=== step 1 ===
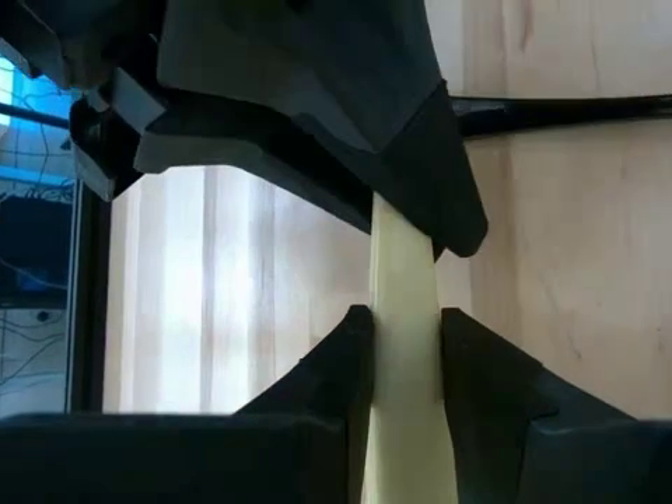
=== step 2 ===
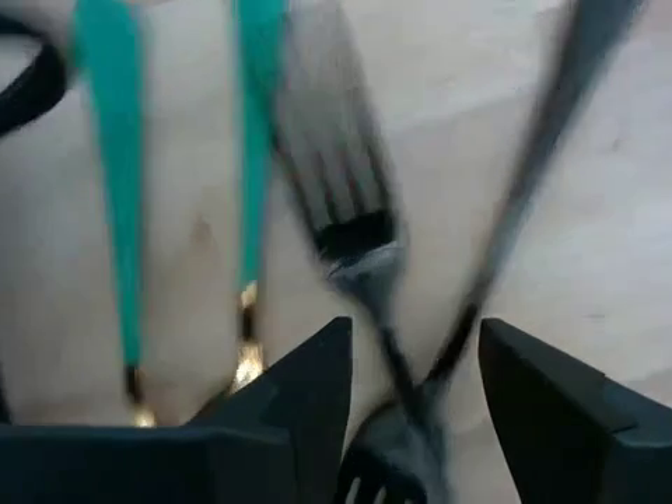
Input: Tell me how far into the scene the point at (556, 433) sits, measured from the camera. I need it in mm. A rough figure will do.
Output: around 62 millimeters
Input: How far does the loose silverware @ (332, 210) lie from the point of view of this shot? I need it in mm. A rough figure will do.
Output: around 125 millimeters
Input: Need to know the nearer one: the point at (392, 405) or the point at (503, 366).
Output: the point at (503, 366)
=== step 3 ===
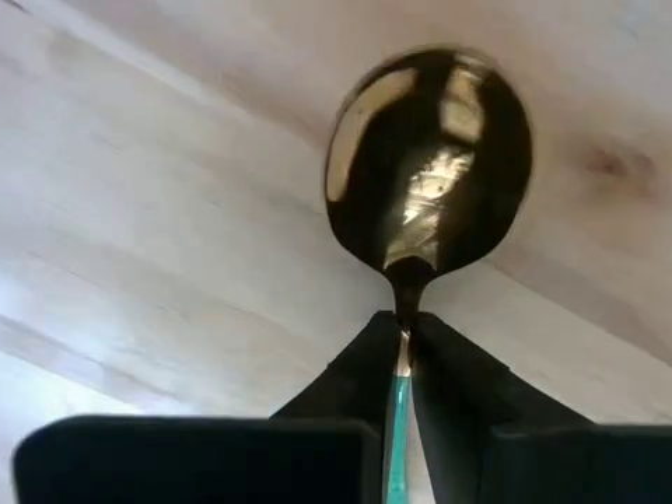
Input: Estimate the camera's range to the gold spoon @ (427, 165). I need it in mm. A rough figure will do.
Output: around 94 millimeters
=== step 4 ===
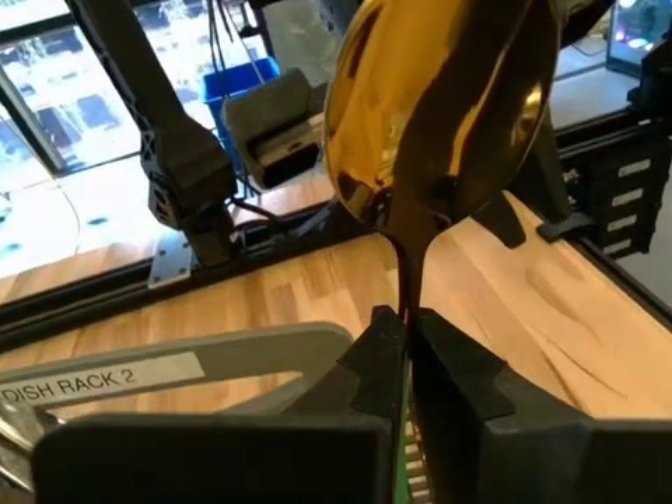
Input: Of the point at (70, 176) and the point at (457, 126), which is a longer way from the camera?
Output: the point at (70, 176)
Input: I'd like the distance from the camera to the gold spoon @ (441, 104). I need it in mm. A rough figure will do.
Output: around 89 millimeters
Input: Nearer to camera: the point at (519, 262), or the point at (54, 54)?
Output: the point at (519, 262)
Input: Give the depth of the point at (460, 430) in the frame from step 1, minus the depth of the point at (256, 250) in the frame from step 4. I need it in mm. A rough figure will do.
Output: -457 millimeters
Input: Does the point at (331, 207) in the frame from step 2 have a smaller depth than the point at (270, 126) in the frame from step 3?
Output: no
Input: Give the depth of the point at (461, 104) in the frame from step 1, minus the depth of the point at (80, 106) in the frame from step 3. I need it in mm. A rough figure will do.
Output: 35 millimeters
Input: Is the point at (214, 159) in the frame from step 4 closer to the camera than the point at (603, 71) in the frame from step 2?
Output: no
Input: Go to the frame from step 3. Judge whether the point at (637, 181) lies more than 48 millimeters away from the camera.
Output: yes
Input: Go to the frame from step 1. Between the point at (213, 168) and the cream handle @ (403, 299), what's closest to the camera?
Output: the cream handle @ (403, 299)
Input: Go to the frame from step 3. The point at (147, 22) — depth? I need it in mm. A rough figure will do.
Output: around 95 millimeters
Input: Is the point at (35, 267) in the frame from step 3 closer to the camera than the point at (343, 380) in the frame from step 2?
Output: no
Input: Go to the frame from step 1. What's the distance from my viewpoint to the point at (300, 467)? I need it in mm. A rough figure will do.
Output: around 38 millimeters
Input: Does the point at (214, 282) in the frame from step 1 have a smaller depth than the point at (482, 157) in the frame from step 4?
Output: no
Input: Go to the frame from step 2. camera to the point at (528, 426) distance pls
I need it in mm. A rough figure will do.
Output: around 71 millimeters
